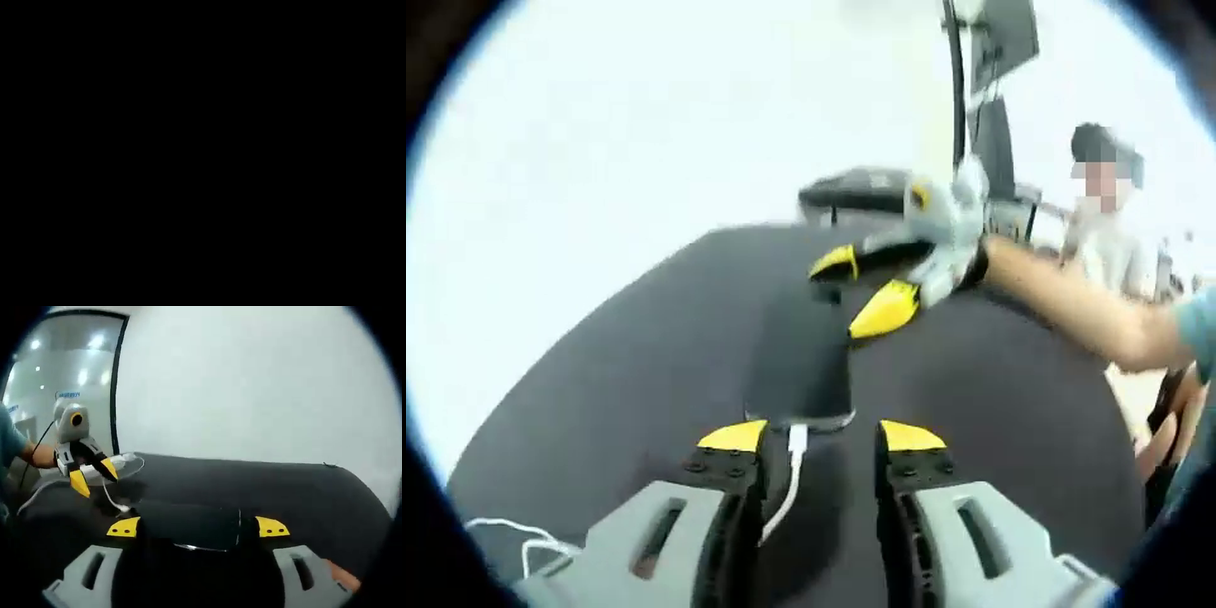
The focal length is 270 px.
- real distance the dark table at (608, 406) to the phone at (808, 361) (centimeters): 19.5
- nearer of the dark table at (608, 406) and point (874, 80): dark table at (608, 406)
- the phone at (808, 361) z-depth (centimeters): 22.9
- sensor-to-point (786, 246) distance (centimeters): 46.6
